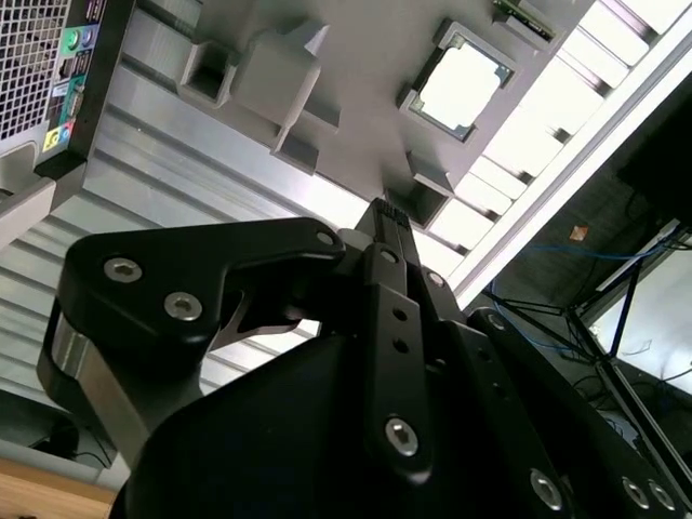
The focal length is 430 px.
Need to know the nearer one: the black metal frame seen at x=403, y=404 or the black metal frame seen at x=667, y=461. the black metal frame seen at x=403, y=404
